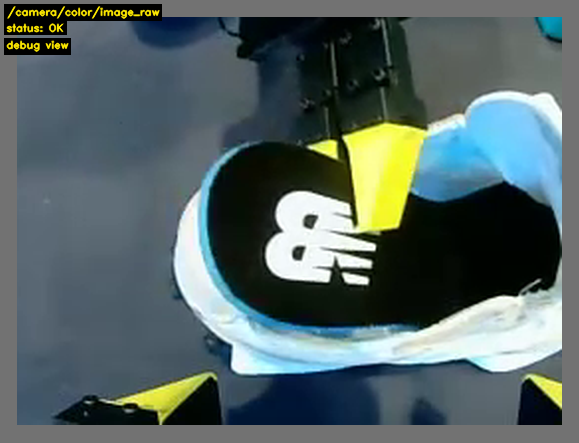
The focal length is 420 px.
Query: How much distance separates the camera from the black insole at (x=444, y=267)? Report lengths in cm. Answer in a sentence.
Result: The estimated depth of the black insole at (x=444, y=267) from the camera is 15.9 cm.
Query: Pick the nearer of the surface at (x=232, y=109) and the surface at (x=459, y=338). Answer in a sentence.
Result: Comparing the surface at (x=232, y=109) with the surface at (x=459, y=338), the nearer to the camera is the surface at (x=459, y=338).
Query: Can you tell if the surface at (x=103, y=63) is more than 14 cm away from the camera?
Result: Yes.
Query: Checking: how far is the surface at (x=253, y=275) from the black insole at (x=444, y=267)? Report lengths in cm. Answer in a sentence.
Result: The 3D distance between the surface at (x=253, y=275) and the black insole at (x=444, y=267) comes to 8.2 cm.
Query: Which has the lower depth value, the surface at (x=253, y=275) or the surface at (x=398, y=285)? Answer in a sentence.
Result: Between the surface at (x=253, y=275) and the surface at (x=398, y=285), the one more in the foreground is the surface at (x=253, y=275).
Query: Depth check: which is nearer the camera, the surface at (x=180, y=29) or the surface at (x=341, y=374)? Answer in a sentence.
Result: In this photo, of the surface at (x=180, y=29) and the surface at (x=341, y=374), the one closer to the camera is the surface at (x=341, y=374).
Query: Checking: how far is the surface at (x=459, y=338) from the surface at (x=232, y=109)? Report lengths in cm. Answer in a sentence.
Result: The surface at (x=459, y=338) and the surface at (x=232, y=109) sit about 22.2 cm from each other.
